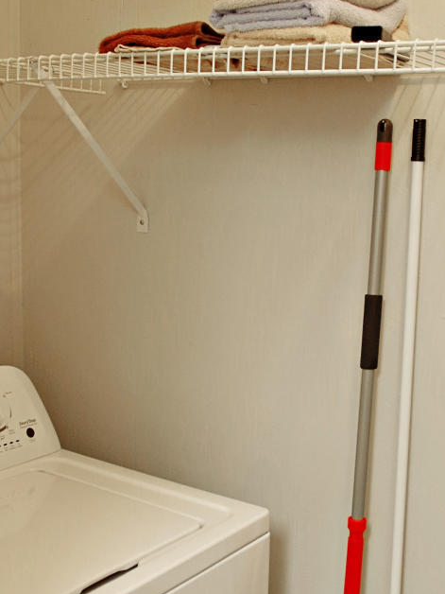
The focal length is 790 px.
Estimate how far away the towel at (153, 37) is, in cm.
132.9
